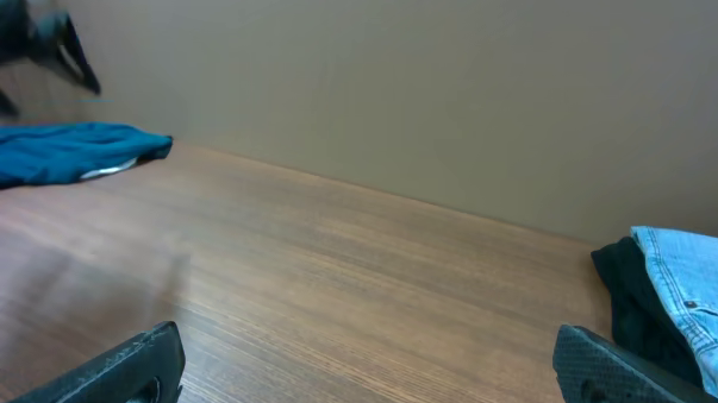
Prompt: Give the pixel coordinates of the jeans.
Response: (705, 300)

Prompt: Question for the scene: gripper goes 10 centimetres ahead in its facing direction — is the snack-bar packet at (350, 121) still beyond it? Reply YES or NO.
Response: No snack-bar packet in view.

